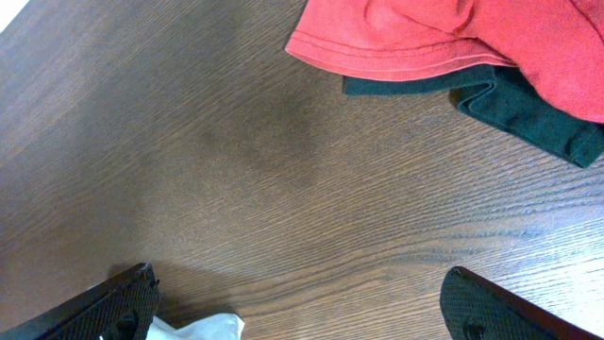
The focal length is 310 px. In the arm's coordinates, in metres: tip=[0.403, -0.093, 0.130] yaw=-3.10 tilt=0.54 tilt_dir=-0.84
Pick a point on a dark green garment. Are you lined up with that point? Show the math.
Dark green garment: at (495, 97)
Going straight down, the gripper lands at: (368, 213)
Offset right in the picture ≈ 0.079 m
Offset up in the picture ≈ 0.078 m
Picture right, in the arm's axes = (cos(yaw), sin(yaw)) = (cos(-3.10), sin(-3.10)) = (-0.999, -0.042)
Picture up, in the arm's axes = (-sin(yaw), cos(yaw)) = (0.042, -0.999)
Move = offset right × picture right + offset up × picture up = 0.079 × (-0.999, -0.042) + 0.078 × (0.042, -0.999) = (-0.076, -0.081) m
Target = tip + move = (0.403, -0.093) + (-0.076, -0.081) = (0.327, -0.174) m
Distance to move = √((-0.076)² + (-0.081)²) = 0.111 m
Lined up (within 0.02 m)? 0.111 ≥ 0.02, so no
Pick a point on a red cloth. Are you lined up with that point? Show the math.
Red cloth: at (397, 41)
Going straight down, the gripper lands at: (368, 213)
Offset right in the picture ≈ 0.021 m
Offset up in the picture ≈ 0.120 m
Picture right, in the arm's axes = (cos(yaw), sin(yaw)) = (cos(-3.10), sin(-3.10)) = (-0.999, -0.042)
Picture up, in the arm's axes = (-sin(yaw), cos(yaw)) = (0.042, -0.999)
Move = offset right × picture right + offset up × picture up = 0.021 × (-0.999, -0.042) + 0.120 × (0.042, -0.999) = (-0.016, -0.121) m
Target = tip + move = (0.403, -0.093) + (-0.016, -0.121) = (0.387, -0.214) m
Distance to move = √((-0.016)² + (-0.121)²) = 0.122 m
Lined up (within 0.02 m)? 0.122 ≥ 0.02, so no
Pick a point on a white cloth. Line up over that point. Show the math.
White cloth: at (219, 325)
Going straight down, the gripper lands at: (368, 213)
Offset right in the picture ≈ -0.133 m
Offset up in the picture ≈ -0.112 m
Picture right, in the arm's axes = (cos(yaw), sin(yaw)) = (cos(-3.10), sin(-3.10)) = (-0.999, -0.042)
Picture up, in the arm's axes = (-sin(yaw), cos(yaw)) = (0.042, -0.999)
Move = offset right × picture right + offset up × picture up = -0.133 × (-0.999, -0.042) + (-0.112) × (0.042, -0.999) = (0.128, 0.117) m
Target = tip + move = (0.403, -0.093) + (0.128, 0.117) = (0.531, 0.024) m
Distance to move = √(0.128² + 0.117²) = 0.173 m
Lined up before moving (within 0.02 m)? 0.173 ≥ 0.02, so no
